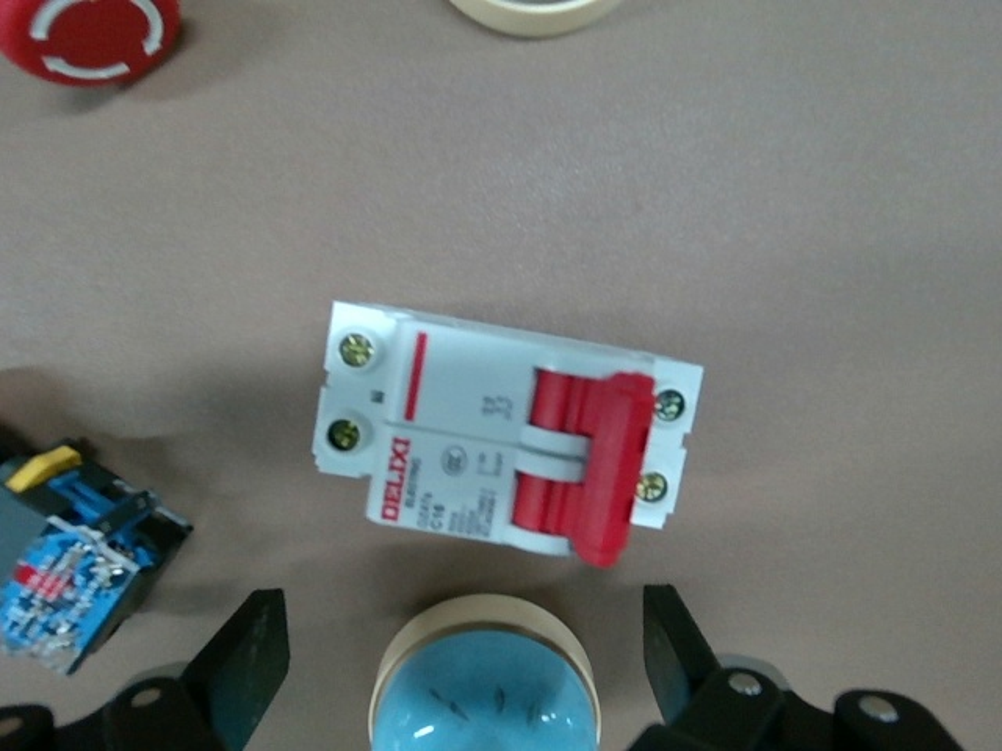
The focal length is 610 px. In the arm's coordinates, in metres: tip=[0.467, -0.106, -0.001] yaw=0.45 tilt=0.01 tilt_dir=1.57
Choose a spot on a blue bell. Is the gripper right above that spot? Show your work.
Blue bell: at (484, 697)
Spot straight below the gripper: (466, 583)
Error right in the picture: about 0.006 m
Error up in the picture: about -0.015 m
Picture right, in the arm's axes = (cos(yaw), sin(yaw)) = (cos(0.45), sin(0.45)) = (0.900, 0.435)
Picture up, in the arm's axes = (-sin(yaw), cos(yaw)) = (-0.435, 0.900)
Move = error right * picture right + error up * picture up = 0.006 * (0.900, 0.435) + (-0.015) * (-0.435, 0.900) = (0.012, -0.011) m
New position = tip + move = (0.467, -0.106) + (0.012, -0.011) = (0.479, -0.117) m
Distance to move = sqrt(0.012^2 + (-0.011)^2) = 0.016 m
Lined up (within 0.02 m)? 0.016 < 0.02, so yes
